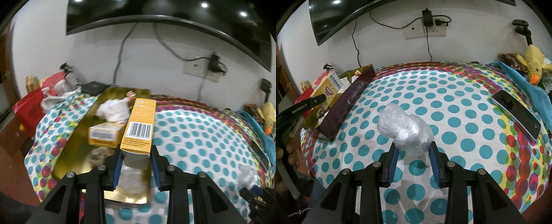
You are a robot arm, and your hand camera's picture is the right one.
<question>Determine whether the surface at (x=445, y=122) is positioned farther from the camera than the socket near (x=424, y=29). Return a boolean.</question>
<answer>false</answer>
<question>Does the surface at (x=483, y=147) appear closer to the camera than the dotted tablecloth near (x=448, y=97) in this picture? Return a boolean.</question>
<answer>true</answer>
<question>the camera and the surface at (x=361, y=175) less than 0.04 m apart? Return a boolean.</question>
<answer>false</answer>
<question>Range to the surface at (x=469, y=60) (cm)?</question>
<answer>Close to 36.2 cm.</answer>
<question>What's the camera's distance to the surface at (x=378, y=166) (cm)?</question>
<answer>Depth: 7.5 cm.</answer>
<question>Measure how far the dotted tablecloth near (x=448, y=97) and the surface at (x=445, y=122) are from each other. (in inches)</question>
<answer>Best guess: 3.0 in.</answer>
